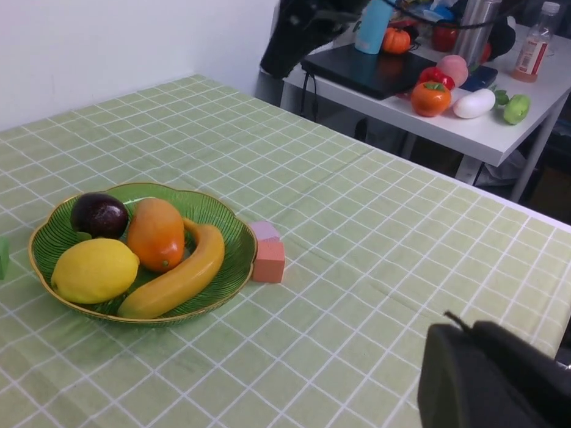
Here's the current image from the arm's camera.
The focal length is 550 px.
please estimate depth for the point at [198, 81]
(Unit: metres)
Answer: Approx. 1.170 m.
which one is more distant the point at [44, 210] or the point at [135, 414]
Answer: The point at [44, 210].
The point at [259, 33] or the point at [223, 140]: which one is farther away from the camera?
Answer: The point at [259, 33].
